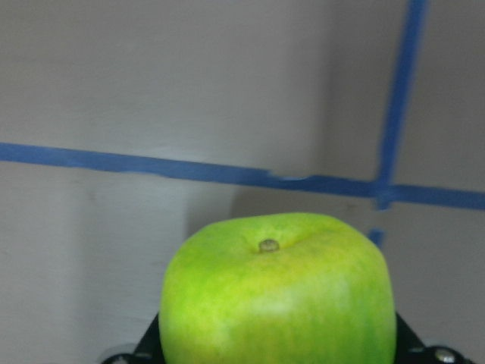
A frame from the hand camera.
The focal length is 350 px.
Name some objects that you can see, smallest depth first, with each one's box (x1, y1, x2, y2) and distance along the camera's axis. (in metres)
1. blue tape: [375, 0, 427, 209], 0.184 m
2. blue tape: [0, 143, 373, 198], 0.192 m
3. blue tape: [393, 185, 485, 210], 0.196 m
4. blue tape: [368, 228, 385, 249], 0.199 m

